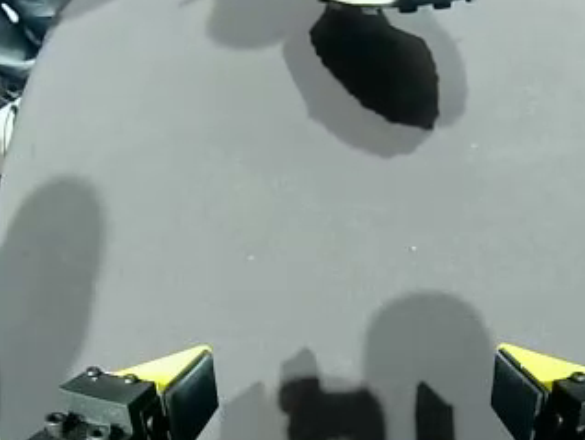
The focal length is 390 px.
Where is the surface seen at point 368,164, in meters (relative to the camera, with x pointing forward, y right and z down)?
(0.251, 0.050, -0.036)

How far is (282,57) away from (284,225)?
0.493 ft

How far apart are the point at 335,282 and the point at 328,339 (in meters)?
0.034

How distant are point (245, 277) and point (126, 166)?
138 mm

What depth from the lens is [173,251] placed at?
0.819ft

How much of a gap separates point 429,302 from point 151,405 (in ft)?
0.559

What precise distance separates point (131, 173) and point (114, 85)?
114mm

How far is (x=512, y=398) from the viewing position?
8.5 centimetres

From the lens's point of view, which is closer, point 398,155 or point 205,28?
point 398,155

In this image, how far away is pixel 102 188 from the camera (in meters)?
0.282

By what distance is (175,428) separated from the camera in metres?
0.089

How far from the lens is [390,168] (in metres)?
0.247

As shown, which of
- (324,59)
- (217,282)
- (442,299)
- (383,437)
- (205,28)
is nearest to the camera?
(383,437)

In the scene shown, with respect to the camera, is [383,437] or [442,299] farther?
[442,299]

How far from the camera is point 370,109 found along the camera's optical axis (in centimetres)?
26.9

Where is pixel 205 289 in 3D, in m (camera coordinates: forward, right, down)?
(0.236, -0.055, 0.043)

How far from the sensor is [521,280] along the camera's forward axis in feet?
0.664

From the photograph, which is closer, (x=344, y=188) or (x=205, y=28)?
(x=344, y=188)

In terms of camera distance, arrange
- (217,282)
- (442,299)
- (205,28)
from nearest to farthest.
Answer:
1. (442,299)
2. (217,282)
3. (205,28)

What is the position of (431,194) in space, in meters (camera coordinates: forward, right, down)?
(0.236, 0.087, -0.016)

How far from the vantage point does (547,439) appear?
6.5 cm

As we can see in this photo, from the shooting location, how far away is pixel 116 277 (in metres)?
0.250
